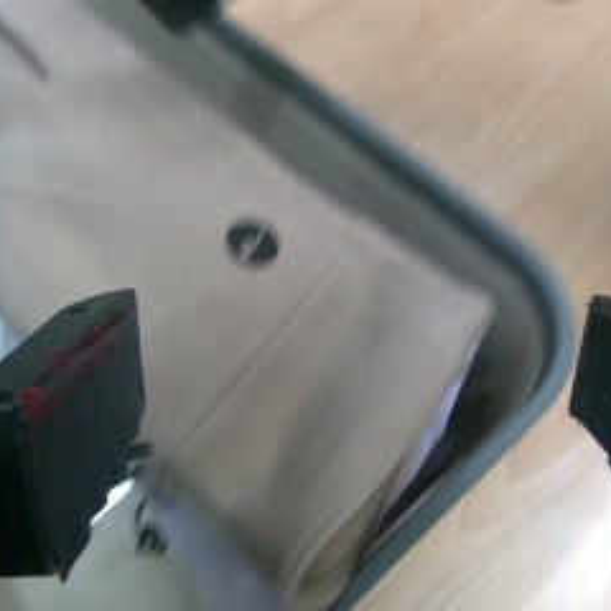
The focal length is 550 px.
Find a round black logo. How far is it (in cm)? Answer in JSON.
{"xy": [250, 238], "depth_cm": 14.8}
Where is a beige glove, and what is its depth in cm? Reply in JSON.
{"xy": [80, 184], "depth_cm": 14.7}
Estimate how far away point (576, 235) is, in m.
0.27
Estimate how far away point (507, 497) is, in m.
0.21
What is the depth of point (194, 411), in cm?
12.5
